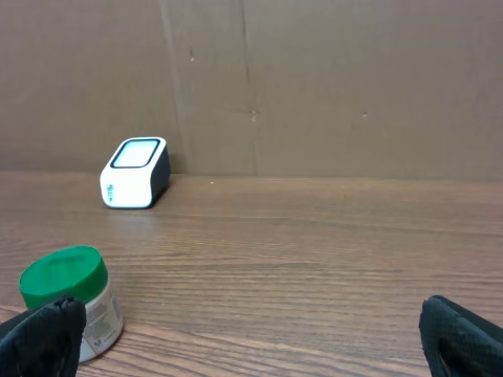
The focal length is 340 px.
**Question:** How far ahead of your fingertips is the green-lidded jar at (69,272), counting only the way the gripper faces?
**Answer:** 15.7 centimeters.

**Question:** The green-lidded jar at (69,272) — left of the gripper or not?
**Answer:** Yes.

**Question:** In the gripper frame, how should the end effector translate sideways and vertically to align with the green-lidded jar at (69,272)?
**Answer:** Left: 16.1 centimeters / down: 11.3 centimeters.

